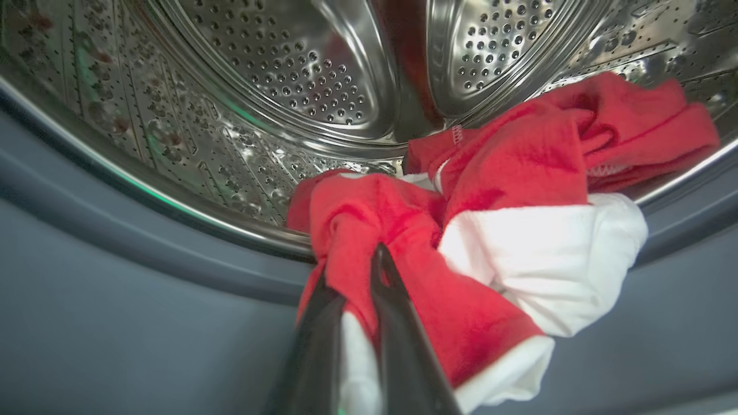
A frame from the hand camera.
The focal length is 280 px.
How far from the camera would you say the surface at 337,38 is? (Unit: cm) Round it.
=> approximately 32 cm
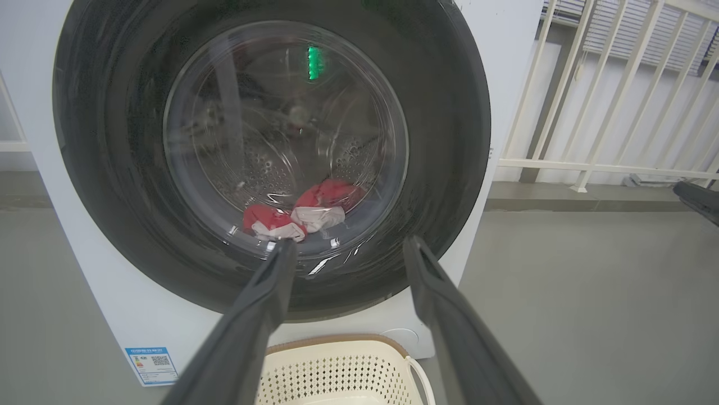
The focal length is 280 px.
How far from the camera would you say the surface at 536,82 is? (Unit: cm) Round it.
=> approximately 140 cm
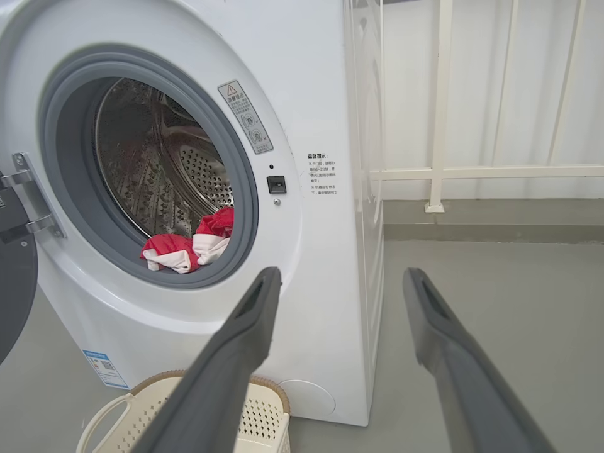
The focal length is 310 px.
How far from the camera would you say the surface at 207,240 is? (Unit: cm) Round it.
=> approximately 54 cm
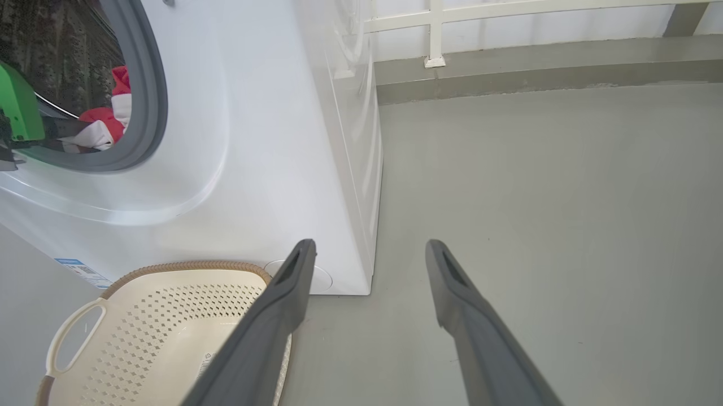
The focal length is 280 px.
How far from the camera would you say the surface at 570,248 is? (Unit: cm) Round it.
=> approximately 51 cm
